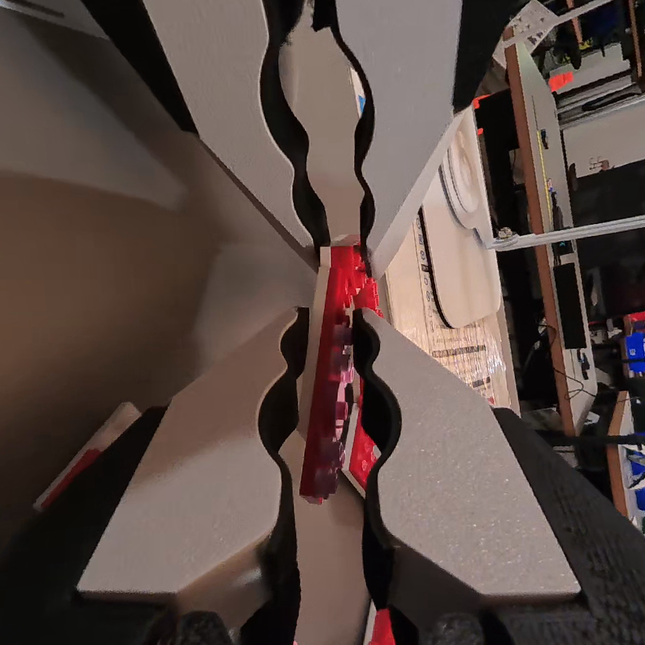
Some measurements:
Identify whichever of the spot at pixel (365, 643) and the spot at pixel (163, 455) lies farther from the camera.

The spot at pixel (365, 643) is the farther one.

Which one is farther, camera-wise: the spot at pixel (632, 602) or the spot at pixel (249, 251)?

The spot at pixel (249, 251) lies farther out.

Using depth, how far is the spot at pixel (163, 455) from the spot at pixel (249, 251)? A rough figure will do.

I get 0.11 metres.

Camera-to-spot at pixel (149, 589) range? A rough figure will do.

I'd say 0.06 metres.

Give the 3D distance separating the spot at pixel (365, 643) and the spot at pixel (149, 589). A rough figure will do.

Looks like 0.18 metres.

whether the spot at pixel (270, 24) is farther from the viewer than the spot at pixel (85, 486)
Answer yes or no.

yes

Length of the straight line joining the spot at pixel (85, 486) and the spot at pixel (270, 24)? A rough figure will do.

I'd say 0.10 metres.

